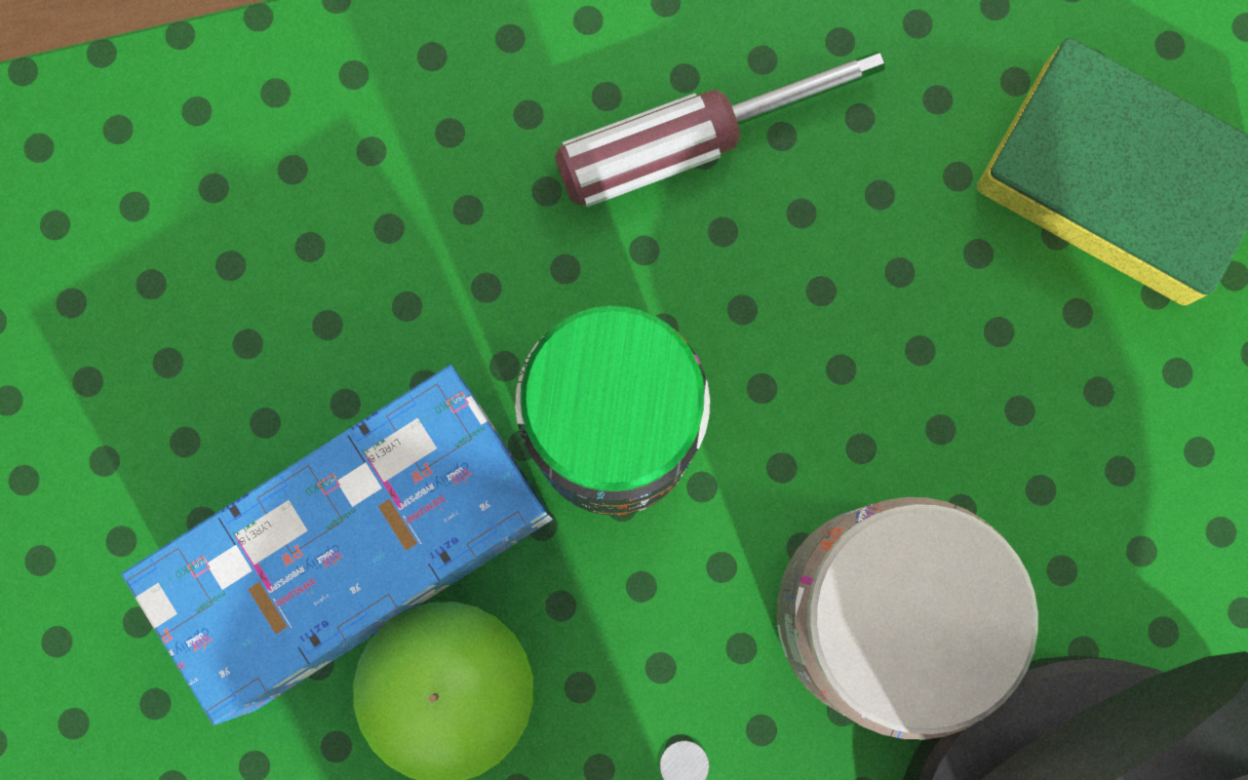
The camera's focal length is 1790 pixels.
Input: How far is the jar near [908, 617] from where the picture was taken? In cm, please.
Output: ~58.8 cm
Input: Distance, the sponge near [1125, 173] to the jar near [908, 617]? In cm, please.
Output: ~20.0 cm
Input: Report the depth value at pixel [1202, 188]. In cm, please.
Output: ~67.0 cm
